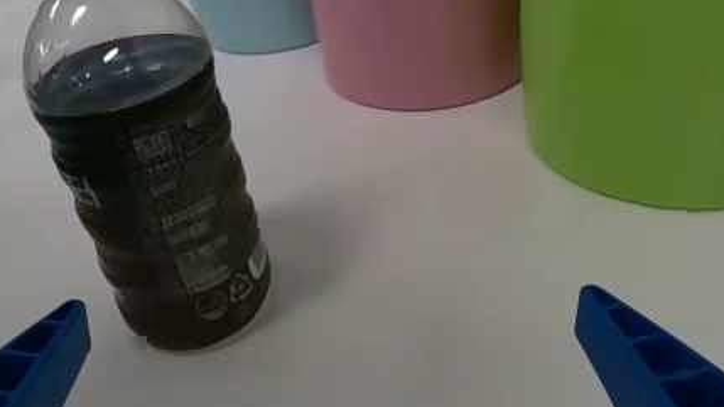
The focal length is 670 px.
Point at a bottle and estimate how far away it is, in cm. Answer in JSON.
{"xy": [125, 95], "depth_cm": 22.7}
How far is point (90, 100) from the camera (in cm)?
22.6
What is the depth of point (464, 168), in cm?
37.2
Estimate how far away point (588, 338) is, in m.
0.135
